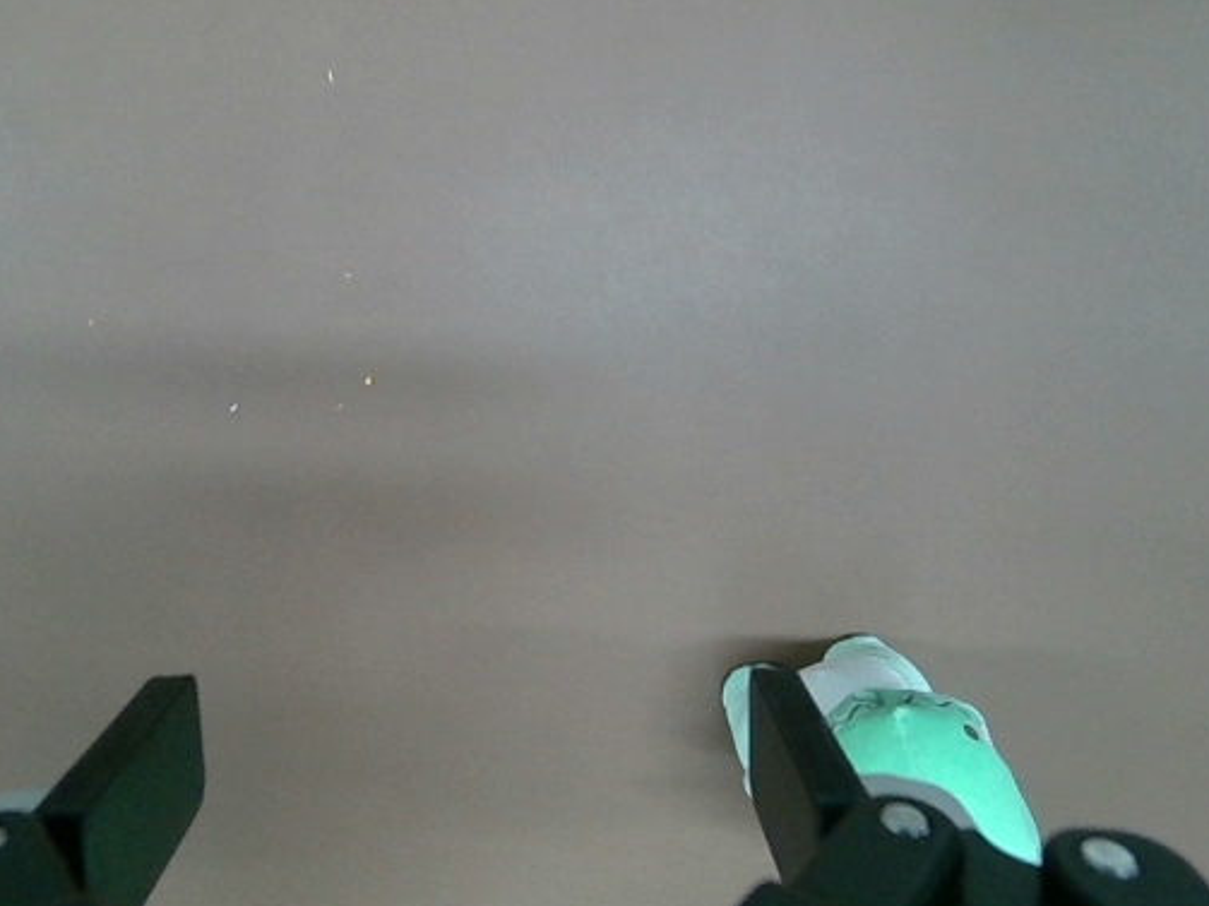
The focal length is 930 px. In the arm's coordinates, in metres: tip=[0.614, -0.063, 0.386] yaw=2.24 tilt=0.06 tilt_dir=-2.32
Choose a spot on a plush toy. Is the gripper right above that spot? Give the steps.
Plush toy: at (904, 743)
Where the gripper would land: (519, 416)
Error right in the picture ~ 0.170 m
Error up in the picture ~ -0.124 m
Picture right, in the arm's axes = (cos(yaw), sin(yaw)) = (cos(2.24), sin(2.24)) = (-0.620, 0.784)
Picture up, in the arm's axes = (-sin(yaw), cos(yaw)) = (-0.784, -0.620)
Move = error right * picture right + error up * picture up = 0.170 * (-0.620, 0.784) + (-0.124) * (-0.784, -0.620) = (-0.008, 0.210) m
New position = tip + move = (0.614, -0.063) + (-0.008, 0.210) = (0.606, 0.147) m
Length of the move = sqrt((-0.008)**2 + 0.210**2) = 0.210 m
Lined up (within 0.02 m)? 0.210 >= 0.02, so no
